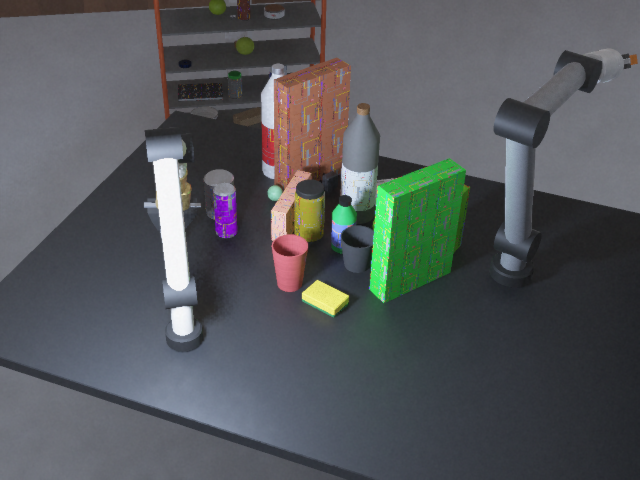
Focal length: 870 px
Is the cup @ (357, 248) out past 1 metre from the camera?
Yes.
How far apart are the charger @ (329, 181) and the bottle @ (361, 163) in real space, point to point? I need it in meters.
0.21
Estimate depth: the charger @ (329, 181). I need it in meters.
2.26
